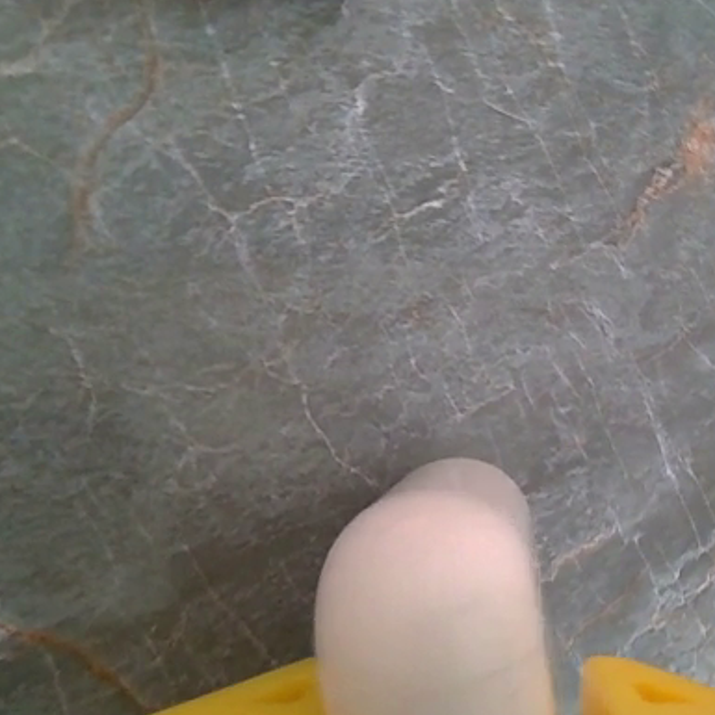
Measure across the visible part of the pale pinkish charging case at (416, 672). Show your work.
True size ≈ 2.0 cm
Endpoints: (321, 686), (546, 655)
Apparent size = √((546 − 321)² + (686 − 655)²) = 227 px
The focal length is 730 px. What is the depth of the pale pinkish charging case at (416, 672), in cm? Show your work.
Distance from the camera = focal length × true size / apparent size = 730 × 2.0 / 227 = 6.4 cm
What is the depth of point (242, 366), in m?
0.105
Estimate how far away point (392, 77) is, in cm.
12.1
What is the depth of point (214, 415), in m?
0.102
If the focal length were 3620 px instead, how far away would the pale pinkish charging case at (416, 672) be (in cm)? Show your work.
Distance from the camera = focal length × true size / apparent size = 3620 × 2.0 / 227 = 31.9 cm
